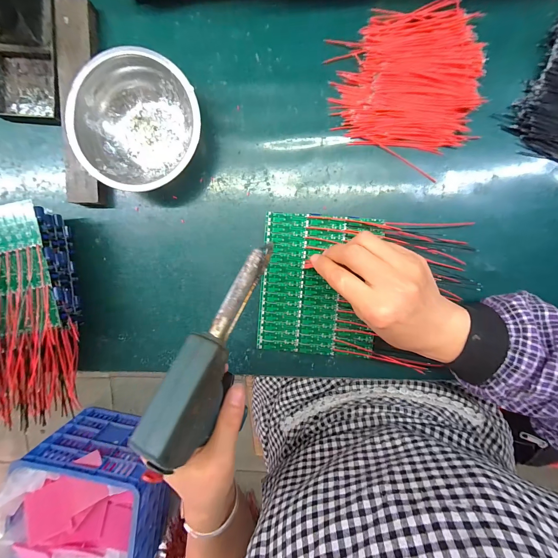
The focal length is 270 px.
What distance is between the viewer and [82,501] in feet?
2.641

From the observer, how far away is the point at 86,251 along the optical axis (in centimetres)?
31.7

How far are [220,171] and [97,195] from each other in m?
0.135

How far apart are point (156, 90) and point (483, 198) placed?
0.361m

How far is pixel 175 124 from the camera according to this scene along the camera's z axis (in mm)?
296

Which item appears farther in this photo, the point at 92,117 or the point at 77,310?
the point at 77,310

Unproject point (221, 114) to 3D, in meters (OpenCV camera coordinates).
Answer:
(-0.063, -0.179, 0.295)

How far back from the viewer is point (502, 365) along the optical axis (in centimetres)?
23.3

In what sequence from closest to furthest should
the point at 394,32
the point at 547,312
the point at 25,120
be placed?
the point at 547,312, the point at 394,32, the point at 25,120

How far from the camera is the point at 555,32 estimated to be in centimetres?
25.7

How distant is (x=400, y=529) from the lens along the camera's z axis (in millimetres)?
188

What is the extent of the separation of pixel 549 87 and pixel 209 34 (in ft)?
1.126

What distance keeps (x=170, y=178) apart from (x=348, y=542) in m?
0.343

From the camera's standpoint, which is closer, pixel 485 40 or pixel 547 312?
pixel 547 312

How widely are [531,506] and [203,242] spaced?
13.86 inches

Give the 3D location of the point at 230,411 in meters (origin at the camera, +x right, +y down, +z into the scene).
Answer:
(-0.041, 0.111, 0.227)

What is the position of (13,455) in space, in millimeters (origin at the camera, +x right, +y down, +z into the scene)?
(-1002, 669, 1028)

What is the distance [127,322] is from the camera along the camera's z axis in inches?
12.86

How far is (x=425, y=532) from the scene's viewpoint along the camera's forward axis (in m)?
0.182

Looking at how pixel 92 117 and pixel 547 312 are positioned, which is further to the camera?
pixel 92 117

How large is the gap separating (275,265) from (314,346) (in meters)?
0.099

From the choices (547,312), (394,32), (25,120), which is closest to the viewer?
(547,312)

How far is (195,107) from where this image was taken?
0.259 metres
